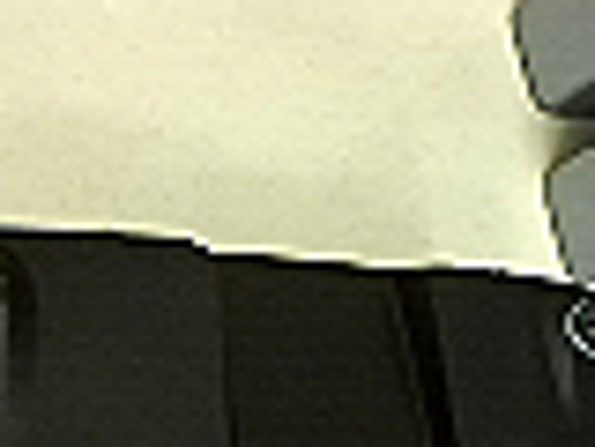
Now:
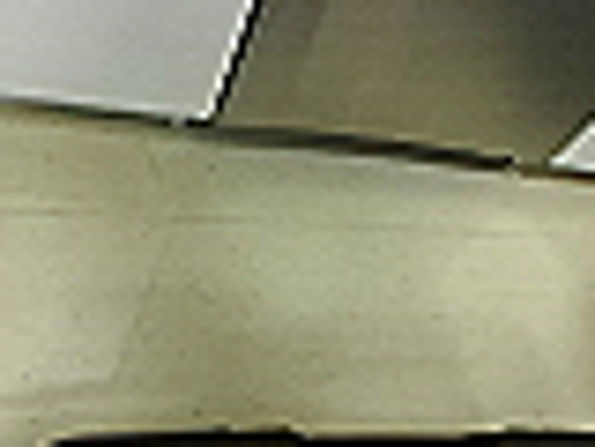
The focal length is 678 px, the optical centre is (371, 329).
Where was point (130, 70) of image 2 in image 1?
out of view
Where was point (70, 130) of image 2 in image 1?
out of view
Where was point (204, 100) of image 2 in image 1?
out of view
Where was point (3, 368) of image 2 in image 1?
out of view
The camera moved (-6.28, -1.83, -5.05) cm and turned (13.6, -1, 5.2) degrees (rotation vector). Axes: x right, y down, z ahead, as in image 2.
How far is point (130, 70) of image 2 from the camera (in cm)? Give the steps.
Same point in image 1: out of view, so can't triangulate
Estimated depth ≈ 83.7 cm
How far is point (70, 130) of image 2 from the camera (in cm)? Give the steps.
Same point in image 1: out of view, so can't triangulate
Estimated depth ≈ 95.9 cm
